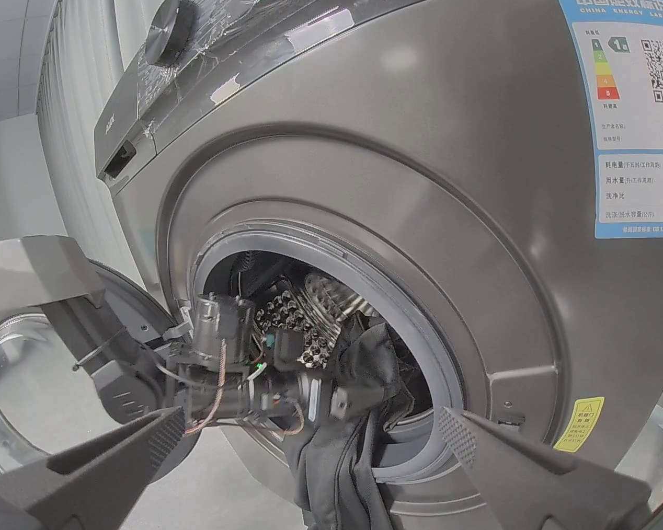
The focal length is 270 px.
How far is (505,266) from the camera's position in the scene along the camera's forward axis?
0.12 m

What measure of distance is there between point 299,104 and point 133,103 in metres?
0.21

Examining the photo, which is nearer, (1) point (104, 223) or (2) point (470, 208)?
(2) point (470, 208)

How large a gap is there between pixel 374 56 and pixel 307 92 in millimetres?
41

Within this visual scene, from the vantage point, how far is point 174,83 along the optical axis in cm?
16.6

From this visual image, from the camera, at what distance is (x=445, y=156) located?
0.12 metres

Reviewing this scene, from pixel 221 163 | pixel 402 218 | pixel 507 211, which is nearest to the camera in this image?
pixel 507 211

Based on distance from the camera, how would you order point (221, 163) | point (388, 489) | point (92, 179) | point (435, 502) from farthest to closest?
point (92, 179) > point (388, 489) > point (435, 502) > point (221, 163)

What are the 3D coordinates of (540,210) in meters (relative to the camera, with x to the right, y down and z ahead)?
(0.093, -0.024, 0.104)

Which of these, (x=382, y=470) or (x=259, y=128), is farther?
(x=382, y=470)

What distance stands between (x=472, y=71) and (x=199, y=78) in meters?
0.17

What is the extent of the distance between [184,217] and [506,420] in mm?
331

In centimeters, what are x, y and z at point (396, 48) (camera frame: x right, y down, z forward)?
(3.1, -9.8, 10.3)

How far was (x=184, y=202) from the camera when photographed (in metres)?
0.24

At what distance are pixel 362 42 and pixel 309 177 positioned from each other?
82 mm

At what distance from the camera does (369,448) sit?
0.951 feet

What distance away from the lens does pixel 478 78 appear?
9.4cm

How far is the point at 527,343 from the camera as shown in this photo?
13.3cm

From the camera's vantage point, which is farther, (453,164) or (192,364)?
(192,364)

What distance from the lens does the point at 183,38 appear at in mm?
142

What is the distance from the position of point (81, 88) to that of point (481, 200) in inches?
81.62

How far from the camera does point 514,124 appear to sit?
96 millimetres

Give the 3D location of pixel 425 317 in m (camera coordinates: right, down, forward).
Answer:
(0.058, 0.032, 0.160)
